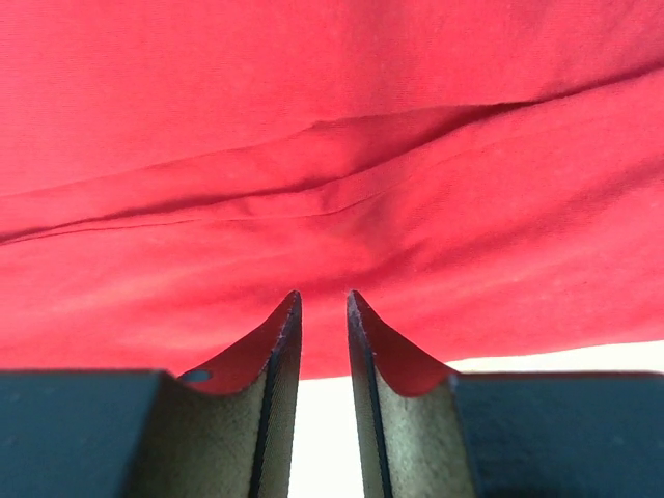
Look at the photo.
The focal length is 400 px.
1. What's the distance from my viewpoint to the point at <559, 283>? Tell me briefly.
From the lens, the point at <559, 283> is about 16.7 centimeters away.
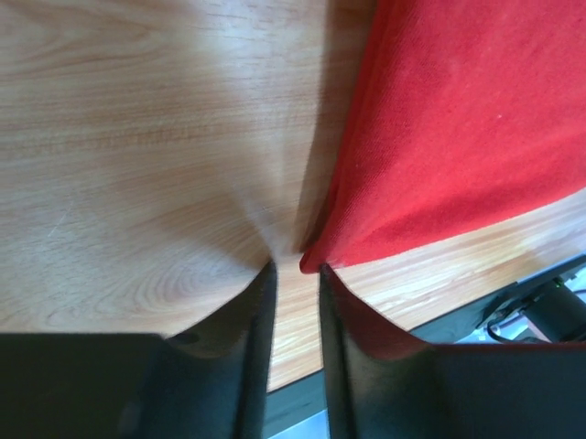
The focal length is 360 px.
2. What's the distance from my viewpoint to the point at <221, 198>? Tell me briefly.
From the lens, the point at <221, 198> is about 10.9 centimeters away.
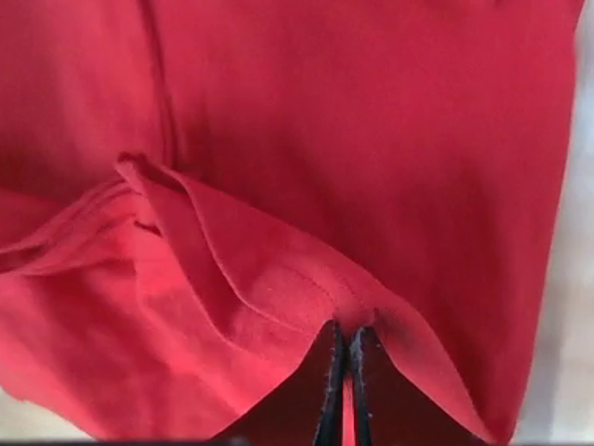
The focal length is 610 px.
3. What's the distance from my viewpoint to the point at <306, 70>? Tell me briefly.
From the lens, the point at <306, 70> is about 20.6 centimeters away.
